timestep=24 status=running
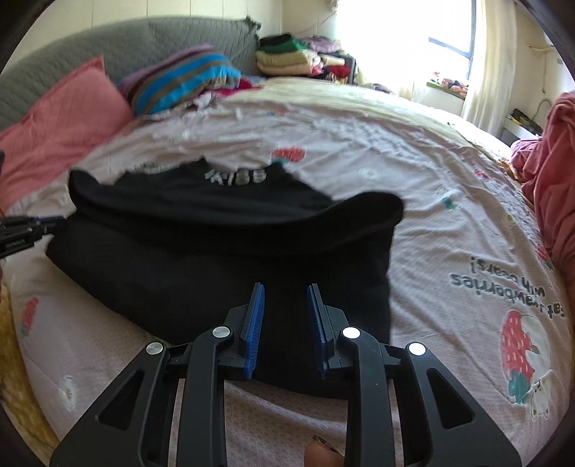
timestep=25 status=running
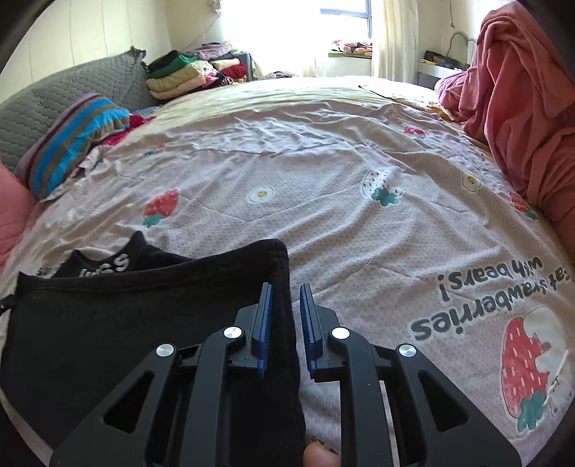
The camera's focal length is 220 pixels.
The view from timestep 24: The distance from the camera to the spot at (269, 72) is 149.0 centimeters.
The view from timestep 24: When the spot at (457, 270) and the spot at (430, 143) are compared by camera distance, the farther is the spot at (430, 143).
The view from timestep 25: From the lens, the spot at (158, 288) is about 15.9 centimeters away.
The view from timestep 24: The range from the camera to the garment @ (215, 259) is 18.1 centimeters.
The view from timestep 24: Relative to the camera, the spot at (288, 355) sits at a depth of 12.6 centimeters.
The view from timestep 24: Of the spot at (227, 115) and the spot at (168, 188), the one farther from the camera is the spot at (227, 115).
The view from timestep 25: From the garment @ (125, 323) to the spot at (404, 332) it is 21.2 centimeters.
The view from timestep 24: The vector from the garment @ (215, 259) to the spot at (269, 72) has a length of 192.0 centimeters.
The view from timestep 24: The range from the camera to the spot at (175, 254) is 18.5 centimeters.
